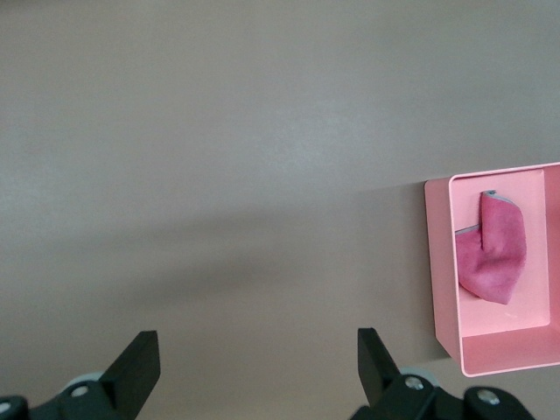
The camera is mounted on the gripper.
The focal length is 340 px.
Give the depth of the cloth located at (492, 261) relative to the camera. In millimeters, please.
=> approximately 579 mm
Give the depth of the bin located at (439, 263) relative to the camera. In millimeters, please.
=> approximately 567 mm
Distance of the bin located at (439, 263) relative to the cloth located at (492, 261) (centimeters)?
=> approximately 9.8 cm
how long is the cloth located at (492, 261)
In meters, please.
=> approximately 0.175 m
